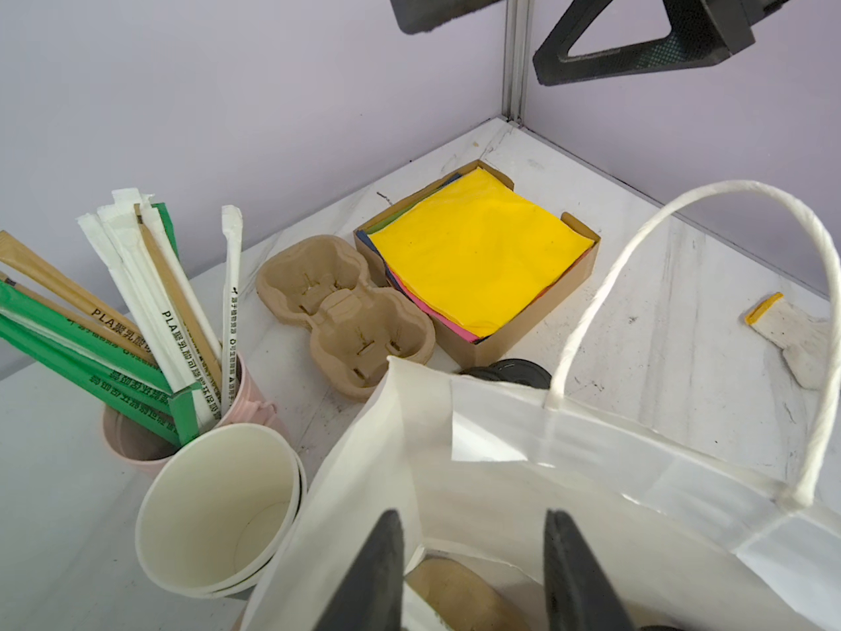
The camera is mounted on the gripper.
What translation, sideways and vertical only, points the jaws at the pulp carrier at (490, 613)? Answer: 0.006 m right, 0.240 m down
Estimate the distance between the camera and the pulp carrier at (490, 613). Answer: about 0.307 m
